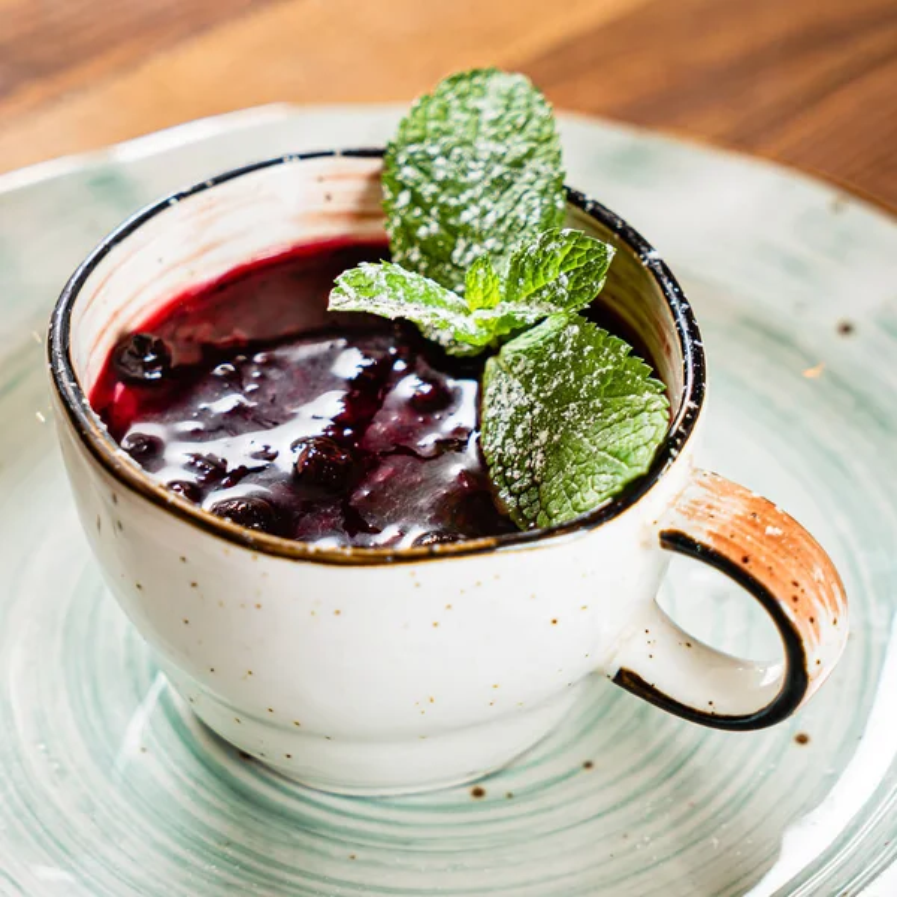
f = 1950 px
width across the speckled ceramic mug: 9 cm.
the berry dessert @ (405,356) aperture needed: 8 cm.
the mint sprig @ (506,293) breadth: 4 cm.
